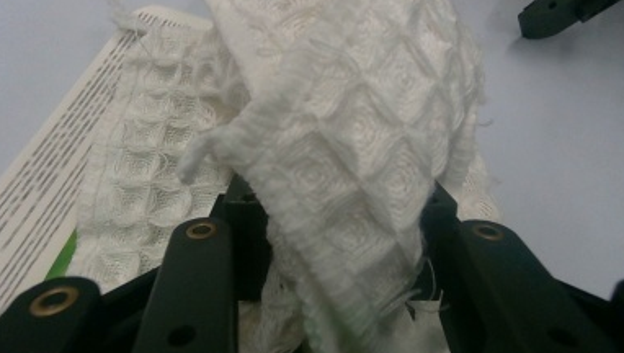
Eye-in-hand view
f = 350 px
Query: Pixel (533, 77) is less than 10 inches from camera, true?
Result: Yes
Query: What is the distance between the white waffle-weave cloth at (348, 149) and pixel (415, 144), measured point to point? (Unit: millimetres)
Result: 16 millimetres
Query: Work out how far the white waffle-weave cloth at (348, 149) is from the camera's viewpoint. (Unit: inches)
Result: 2.8 inches
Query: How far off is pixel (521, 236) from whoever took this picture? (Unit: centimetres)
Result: 12.9 centimetres
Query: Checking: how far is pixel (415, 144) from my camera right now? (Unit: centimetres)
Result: 7.7 centimetres
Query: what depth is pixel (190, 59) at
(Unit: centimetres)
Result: 12.2 centimetres
